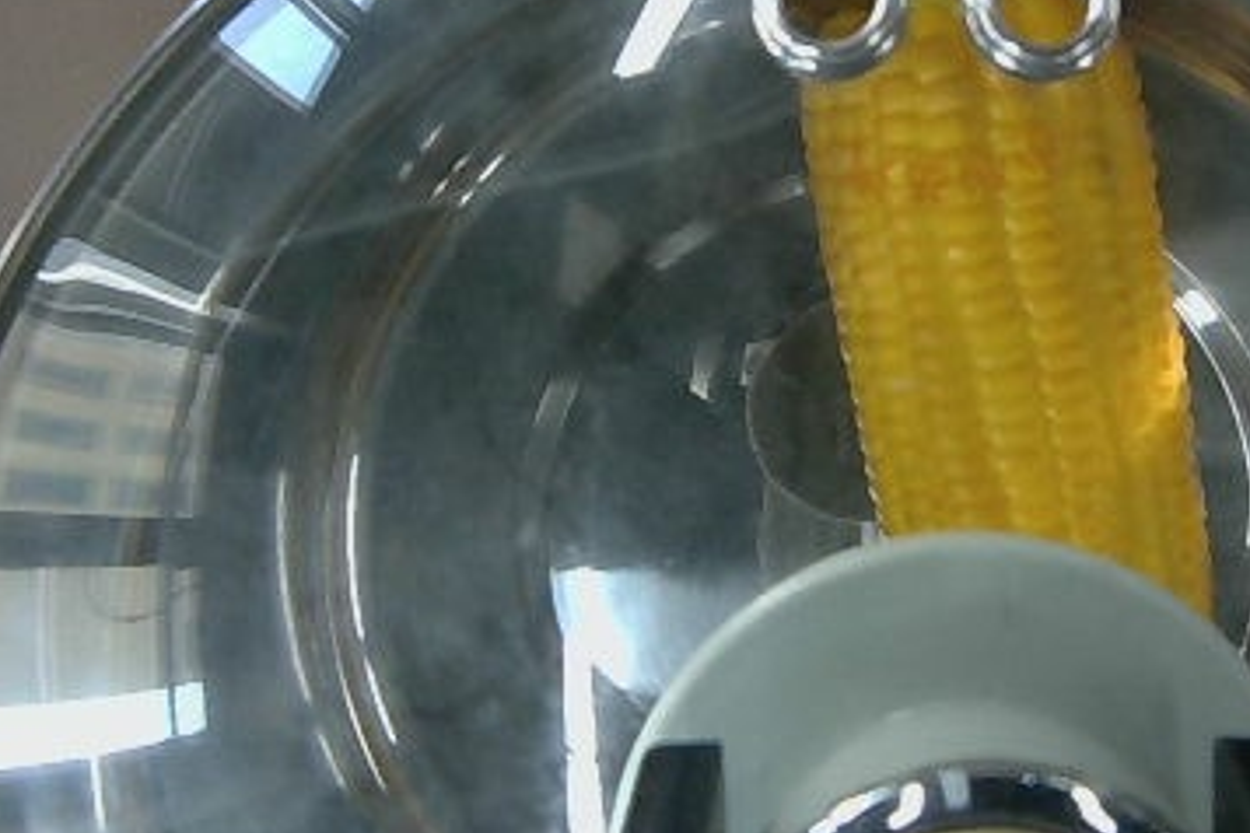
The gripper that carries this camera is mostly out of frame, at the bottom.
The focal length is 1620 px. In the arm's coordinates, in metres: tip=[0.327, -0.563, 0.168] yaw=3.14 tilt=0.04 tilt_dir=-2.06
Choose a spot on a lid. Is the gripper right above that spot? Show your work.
Lid: at (351, 477)
Going straight down, the gripper lands at: (967, 828)
Offset right in the picture ≈ -0.084 m
Offset up in the picture ≈ 0.019 m
Picture right, in the arm's axes = (cos(yaw), sin(yaw)) = (cos(3.14), sin(3.14)) = (-1.000, 0.002)
Picture up, in the arm's axes = (-sin(yaw), cos(yaw)) = (-0.002, -1.000)
Move = offset right * picture right + offset up * picture up = -0.084 * (-1.000, 0.002) + 0.019 * (-0.002, -1.000) = (0.084, -0.019) m
New position = tip + move = (0.327, -0.563) + (0.084, -0.019) = (0.411, -0.582) m
Distance to move = sqrt(0.084^2 + (-0.019)^2) = 0.086 m
Lined up (within 0.02 m)? 0.086 >= 0.02, so no
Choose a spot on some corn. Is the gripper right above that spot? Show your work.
Corn: at (989, 215)
Going straight down, the gripper lands at: (967, 828)
Offset right in the picture ≈ 0.010 m
Offset up in the picture ≈ 0.057 m
Picture right, in the arm's axes = (cos(yaw), sin(yaw)) = (cos(3.14), sin(3.14)) = (-1.000, 0.002)
Picture up, in the arm's axes = (-sin(yaw), cos(yaw)) = (-0.002, -1.000)
Move = offset right * picture right + offset up * picture up = 0.010 * (-1.000, 0.002) + 0.057 * (-0.002, -1.000) = (-0.010, -0.057) m
New position = tip + move = (0.327, -0.563) + (-0.010, -0.057) = (0.317, -0.620) m
Distance to move = sqrt((-0.010)^2 + (-0.057)^2) = 0.058 m
Lined up (within 0.02 m)? 0.058 >= 0.02, so no
